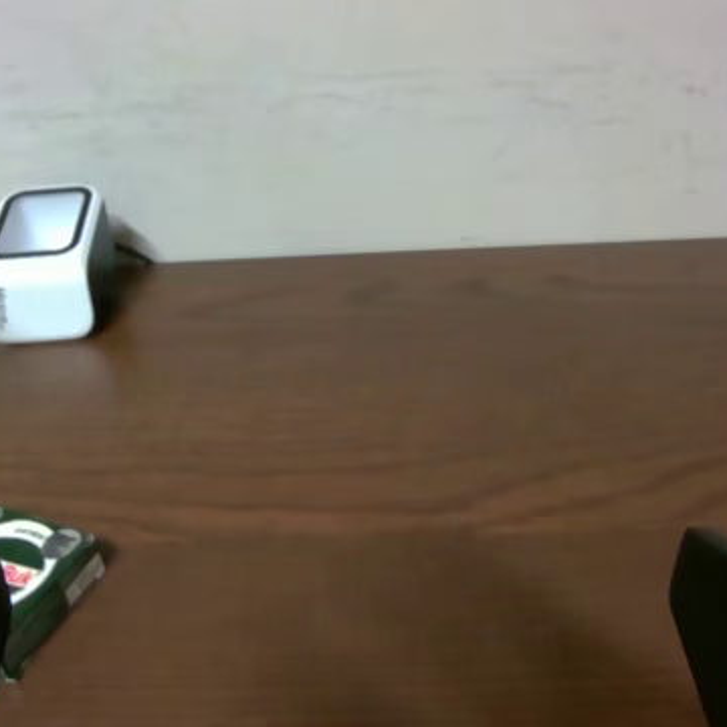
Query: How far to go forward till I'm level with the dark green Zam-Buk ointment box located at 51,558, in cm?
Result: 15.0 cm
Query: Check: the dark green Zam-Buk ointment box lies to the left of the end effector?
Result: Yes
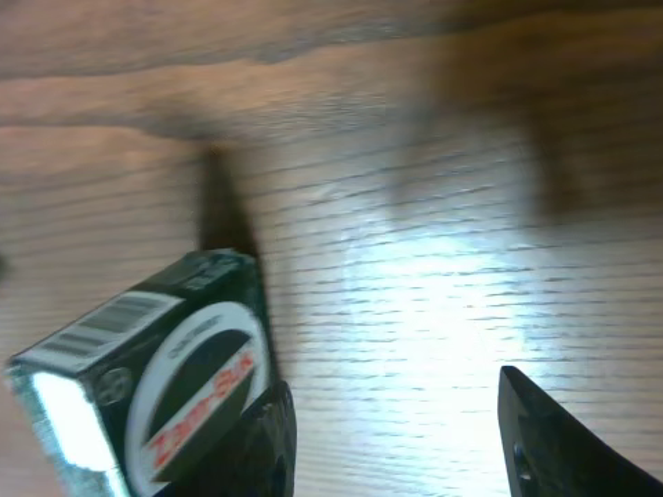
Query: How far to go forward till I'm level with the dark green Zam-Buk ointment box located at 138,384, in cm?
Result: 0.6 cm
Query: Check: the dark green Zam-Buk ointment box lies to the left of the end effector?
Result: Yes
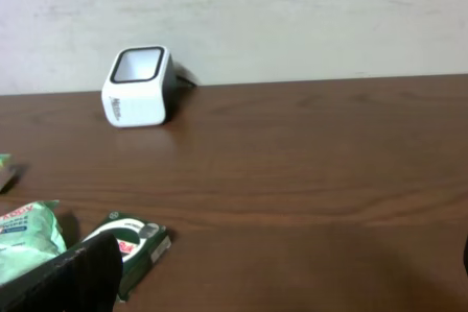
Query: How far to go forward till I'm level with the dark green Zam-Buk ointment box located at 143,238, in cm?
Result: 15.0 cm
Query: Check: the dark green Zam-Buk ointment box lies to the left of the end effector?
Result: Yes
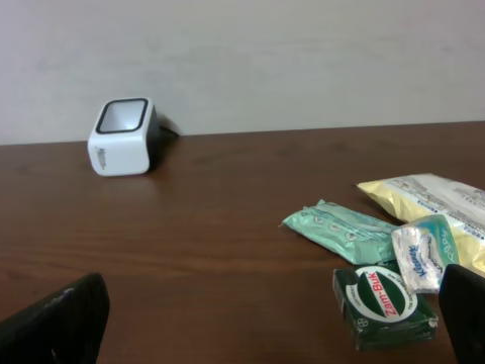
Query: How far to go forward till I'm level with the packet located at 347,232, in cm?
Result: 19.8 cm
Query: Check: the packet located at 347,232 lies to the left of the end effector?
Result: No
